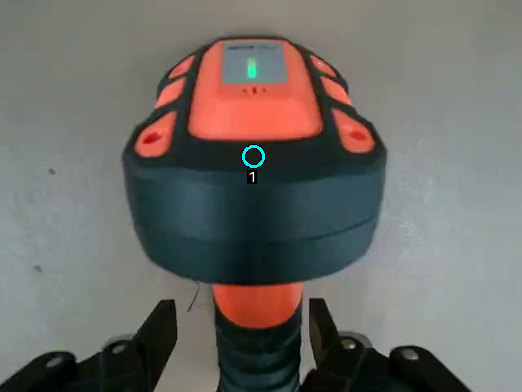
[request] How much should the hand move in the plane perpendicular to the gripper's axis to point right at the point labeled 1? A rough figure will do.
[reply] 7 mm to the right and 73 mm up.
